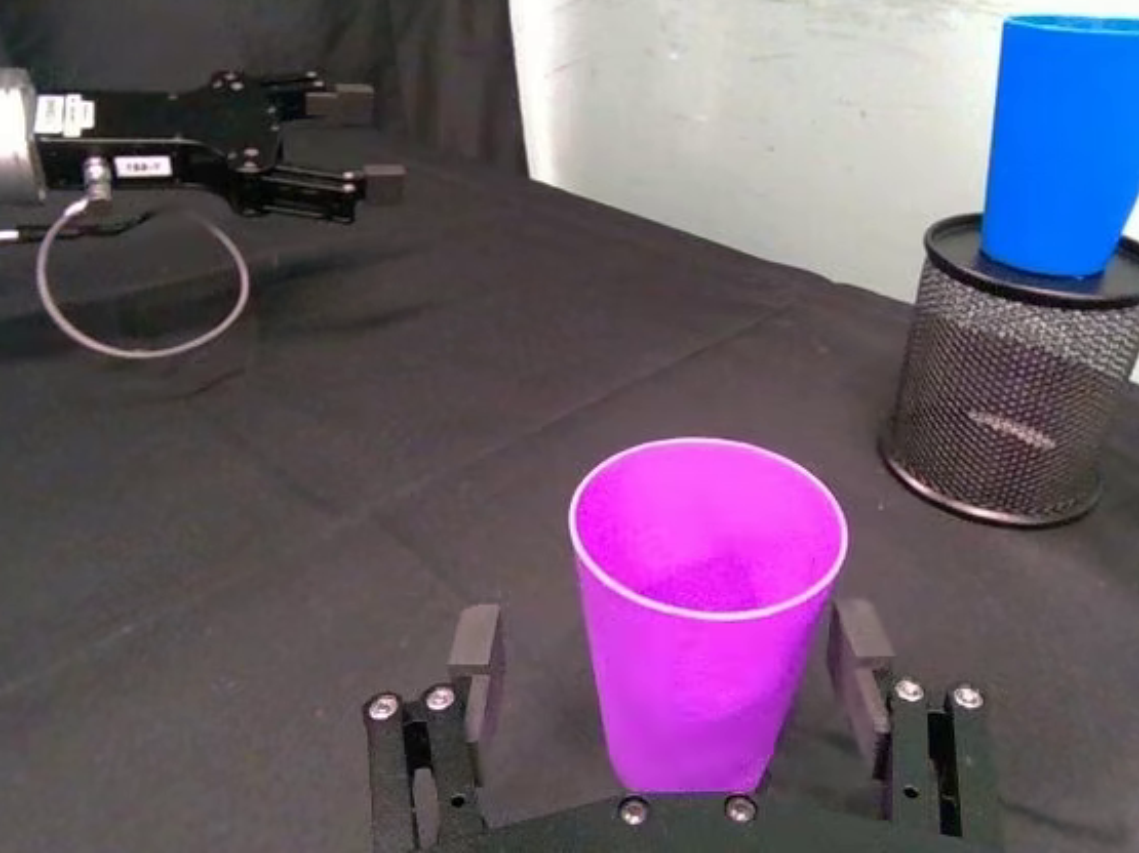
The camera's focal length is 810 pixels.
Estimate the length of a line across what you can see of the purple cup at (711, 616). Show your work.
Physical span ≈ 5.1 cm
Edges: (583, 616), (819, 616)
Apparent span = 819 - 583 = 236 px
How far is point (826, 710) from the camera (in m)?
0.234
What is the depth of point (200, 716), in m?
0.227
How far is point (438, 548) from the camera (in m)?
0.293
